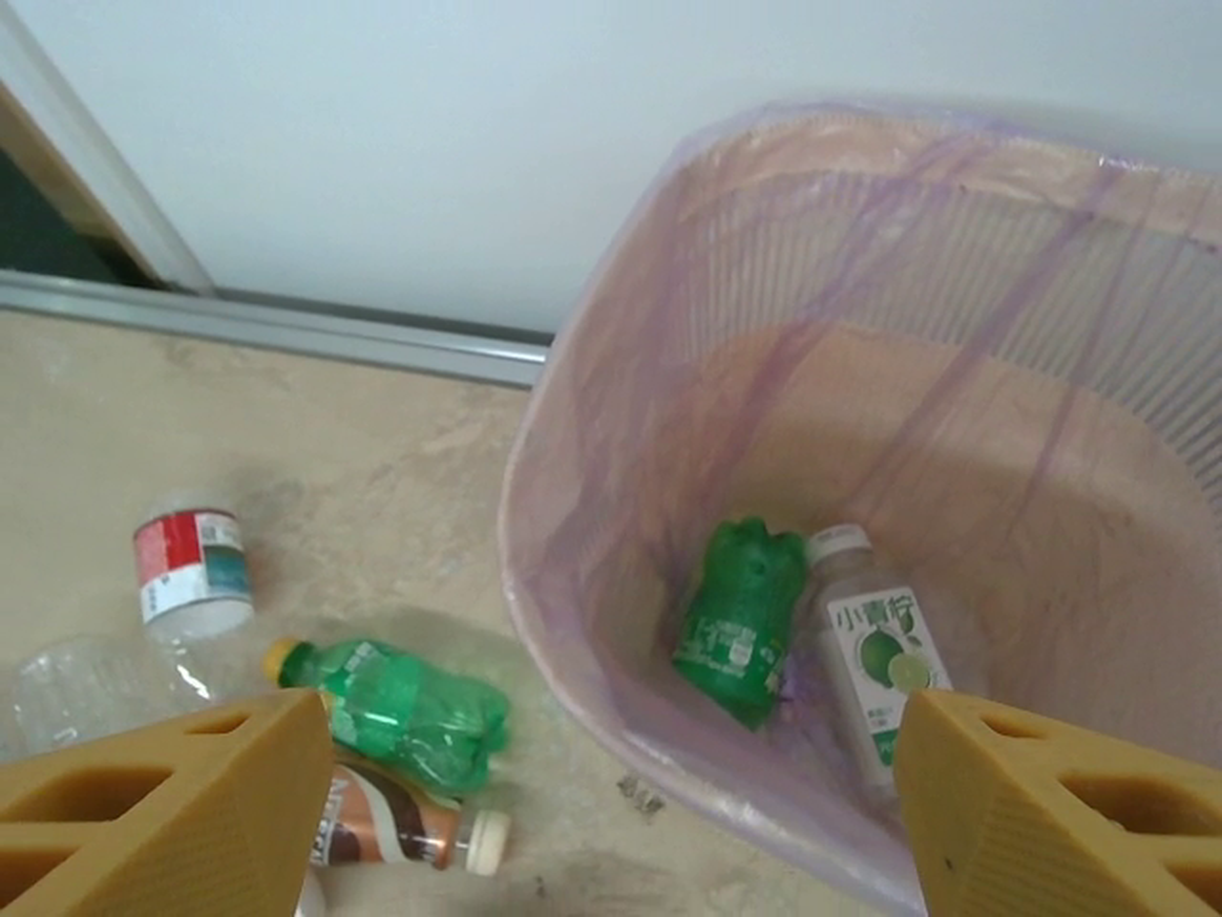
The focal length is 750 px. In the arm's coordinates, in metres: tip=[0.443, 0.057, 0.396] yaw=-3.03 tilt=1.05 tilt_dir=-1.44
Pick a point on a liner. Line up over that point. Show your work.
Liner: pixel (919, 230)
Spot straight below the gripper: (649, 893)
Gap right in the picture ~ 0.115 m
Gap up in the picture ~ 0.211 m
Picture right, in the arm's axes = (cos(yaw), sin(yaw)) = (cos(-3.03), sin(-3.03)) = (-0.994, -0.111)
Picture up, in the arm's axes = (-sin(yaw), cos(yaw)) = (0.111, -0.994)
Move = gap right * picture right + gap up * picture up = 0.115 * (-0.994, -0.111) + 0.211 * (0.111, -0.994) = (-0.091, -0.222) m
New position = tip + move = (0.443, 0.057) + (-0.091, -0.222) = (0.352, -0.165) m
Length of the move = sqrt((-0.091)**2 + (-0.222)**2) = 0.240 m
Lined up before the move (within 0.02 m)? 0.240 >= 0.02, so no
